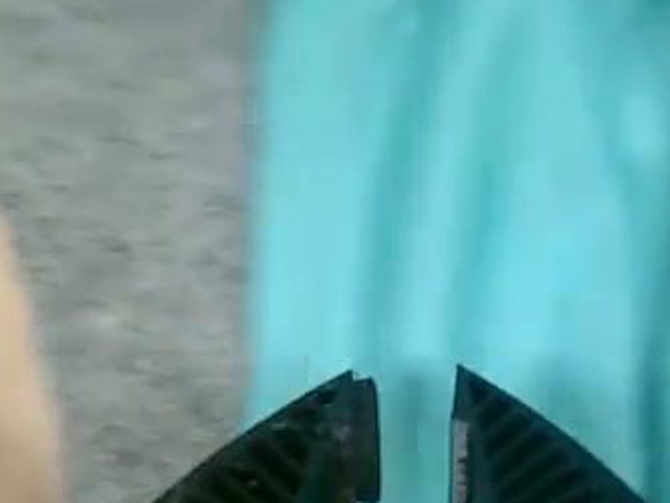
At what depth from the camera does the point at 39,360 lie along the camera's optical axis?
174 millimetres

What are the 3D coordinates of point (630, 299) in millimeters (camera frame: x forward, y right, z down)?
(147, 49, 8)

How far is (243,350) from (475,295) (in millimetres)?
43

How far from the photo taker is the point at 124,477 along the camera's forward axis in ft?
0.600

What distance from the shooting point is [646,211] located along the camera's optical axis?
0.141 m

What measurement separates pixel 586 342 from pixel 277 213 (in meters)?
0.056

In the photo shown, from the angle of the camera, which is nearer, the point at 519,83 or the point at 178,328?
the point at 519,83

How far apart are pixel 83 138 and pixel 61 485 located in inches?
2.92

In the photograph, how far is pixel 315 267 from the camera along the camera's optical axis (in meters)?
0.156

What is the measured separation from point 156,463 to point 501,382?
0.070m

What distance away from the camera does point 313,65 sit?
14.1 centimetres

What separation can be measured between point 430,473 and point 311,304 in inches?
1.45

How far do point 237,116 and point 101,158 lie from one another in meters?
0.024

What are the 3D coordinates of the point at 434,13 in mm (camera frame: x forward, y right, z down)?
(134, 15, -35)

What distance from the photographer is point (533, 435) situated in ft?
0.375

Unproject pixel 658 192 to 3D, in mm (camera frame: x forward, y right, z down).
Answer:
(139, 51, -9)

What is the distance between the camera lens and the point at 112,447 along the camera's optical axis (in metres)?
0.180

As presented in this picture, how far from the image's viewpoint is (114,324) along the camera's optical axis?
0.549ft

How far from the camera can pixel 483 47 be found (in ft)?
0.439

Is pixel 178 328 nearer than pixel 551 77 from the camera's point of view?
No
